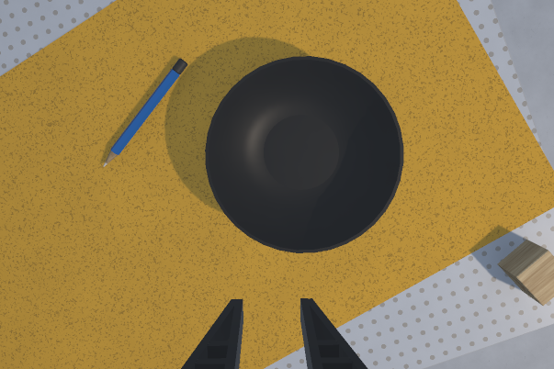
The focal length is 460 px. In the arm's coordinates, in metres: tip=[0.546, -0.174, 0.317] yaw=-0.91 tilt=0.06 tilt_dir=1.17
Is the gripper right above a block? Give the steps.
Block: at (531, 271)
Where the gripper would land: (278, 167)
Error right in the picture: about 0.229 m
Error up in the picture: about -0.095 m
Picture right, in the arm's axes = (cos(yaw), sin(yaw)) = (cos(-0.91), sin(-0.91)) = (0.614, -0.790)
Picture up, in the arm's axes = (-sin(yaw), cos(yaw)) = (0.790, 0.614)
Move = error right * picture right + error up * picture up = 0.229 * (0.614, -0.790) + (-0.095) * (0.790, 0.614) = (0.066, -0.239) m
Goal = tip + move = (0.546, -0.174) + (0.066, -0.239) = (0.612, -0.413) m
Distance to move = sqrt(0.066^2 + (-0.239)^2) = 0.248 m
Lined up (within 0.02 m)? 0.248 >= 0.02, so no
